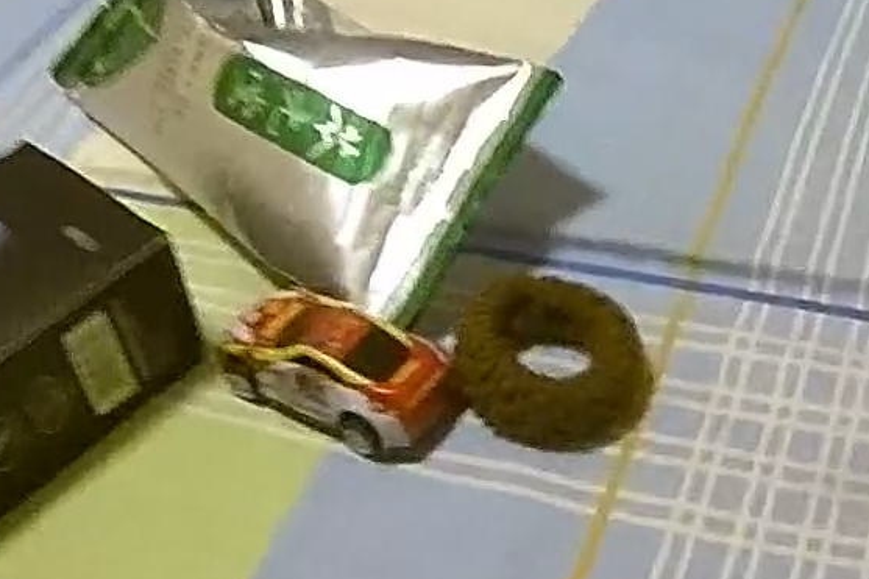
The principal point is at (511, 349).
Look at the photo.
Provide the 3D position vector of the toy car in the camera's frame, axes x right, y down, z forward, in inches. (-2.0, 0.0, 10.7)
